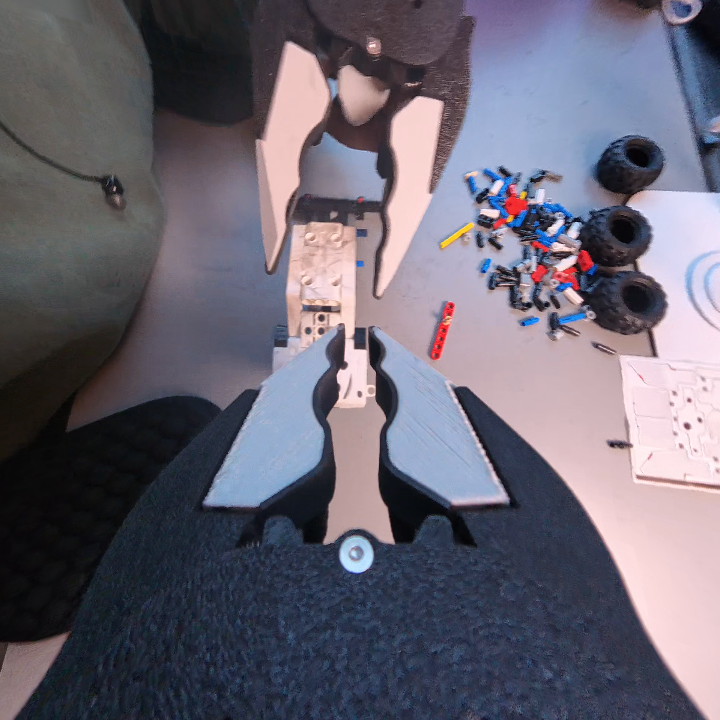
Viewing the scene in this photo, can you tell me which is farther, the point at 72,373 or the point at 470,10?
the point at 470,10

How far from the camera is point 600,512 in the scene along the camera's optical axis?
0.784ft

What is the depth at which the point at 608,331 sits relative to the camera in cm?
27.4

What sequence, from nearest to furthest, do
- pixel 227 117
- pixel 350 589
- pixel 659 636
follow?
1. pixel 350 589
2. pixel 659 636
3. pixel 227 117

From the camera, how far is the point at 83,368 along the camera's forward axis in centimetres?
23.1

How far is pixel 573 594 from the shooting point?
0.050 metres

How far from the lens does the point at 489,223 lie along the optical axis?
0.941 feet

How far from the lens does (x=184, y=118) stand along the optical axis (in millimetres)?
309

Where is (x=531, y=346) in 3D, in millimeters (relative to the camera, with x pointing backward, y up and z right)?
(-268, 12, 152)

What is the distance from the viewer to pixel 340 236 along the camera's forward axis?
0.191 metres

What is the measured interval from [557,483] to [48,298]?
0.892 ft

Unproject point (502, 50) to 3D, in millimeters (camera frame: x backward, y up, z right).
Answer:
(-348, 357, 166)

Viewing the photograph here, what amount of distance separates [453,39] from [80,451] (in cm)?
33.0

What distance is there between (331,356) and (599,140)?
1.355 feet

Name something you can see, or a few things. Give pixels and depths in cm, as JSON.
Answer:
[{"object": "white printed sheet", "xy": [678, 420], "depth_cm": 25.3}]

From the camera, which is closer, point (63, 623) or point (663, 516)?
point (63, 623)

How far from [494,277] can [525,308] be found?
3.8 centimetres

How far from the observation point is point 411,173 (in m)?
0.161
